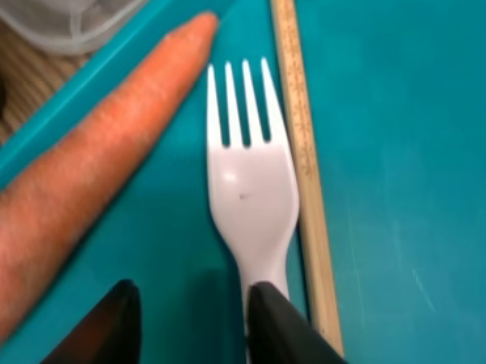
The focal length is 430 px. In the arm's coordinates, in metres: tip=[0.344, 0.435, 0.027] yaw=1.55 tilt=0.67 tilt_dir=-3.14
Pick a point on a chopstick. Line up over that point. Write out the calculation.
Chopstick: pixel (301, 136)
Where the gripper would land: (193, 291)
Offset right in the image ≈ 0.032 m
Offset up in the image ≈ 0.045 m
Image right, in the arm's axes = (cos(yaw), sin(yaw)) = (cos(1.55), sin(1.55)) = (0.021, 1.000)
Image up, in the arm's axes = (-sin(yaw), cos(yaw)) = (-1.000, 0.021)
Move = offset right · image right + offset up · image up = 0.032 · (0.021, 1.000) + 0.045 · (-1.000, 0.021) = (-0.044, 0.033) m
Target = tip + move = (0.344, 0.435) + (-0.044, 0.033) = (0.300, 0.468) m
Length of the move = √((-0.044)² + 0.033²) = 0.055 m
Lined up before moving (within 0.02 m)? 0.055 ≥ 0.02, so no
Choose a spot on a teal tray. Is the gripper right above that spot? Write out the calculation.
Teal tray: pixel (459, 110)
Where the gripper would land: (193, 291)
Offset right in the image ≈ 0.083 m
Offset up in the image ≈ 0.055 m
Image right, in the arm's axes = (cos(yaw), sin(yaw)) = (cos(1.55), sin(1.55)) = (0.021, 1.000)
Image up, in the arm's axes = (-sin(yaw), cos(yaw)) = (-1.000, 0.021)
Move = offset right · image right + offset up · image up = 0.083 · (0.021, 1.000) + 0.055 · (-1.000, 0.021) = (-0.053, 0.084) m
Target = tip + move = (0.344, 0.435) + (-0.053, 0.084) = (0.291, 0.519) m
Length of the move = √((-0.053)² + 0.084²) = 0.099 m
Lined up (within 0.02 m)? 0.099 ≥ 0.02, so no
